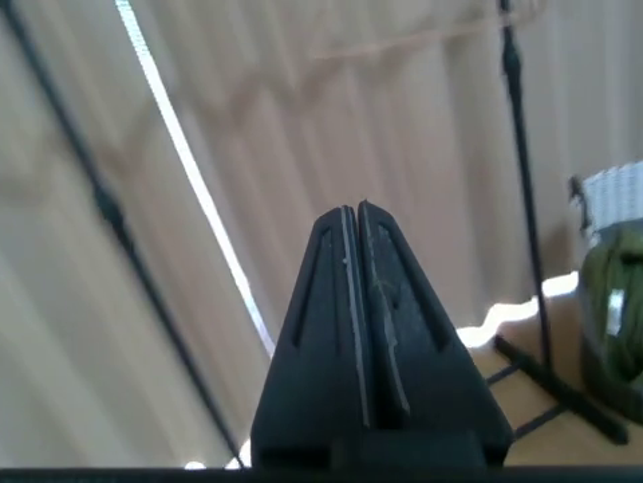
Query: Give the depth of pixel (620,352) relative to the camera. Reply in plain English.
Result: The range from the camera to pixel (620,352) is 70.9 cm.
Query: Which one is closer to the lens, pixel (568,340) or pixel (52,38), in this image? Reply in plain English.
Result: Of pixel (568,340) and pixel (52,38), the camera is closer to pixel (52,38).
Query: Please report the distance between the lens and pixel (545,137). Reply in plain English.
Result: The distance from the camera to pixel (545,137) is 120.1 cm.
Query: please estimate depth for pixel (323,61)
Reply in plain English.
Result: The camera is separated from pixel (323,61) by 92.7 cm.
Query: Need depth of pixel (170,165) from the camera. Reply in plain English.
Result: The estimated depth of pixel (170,165) from the camera is 87.9 cm.
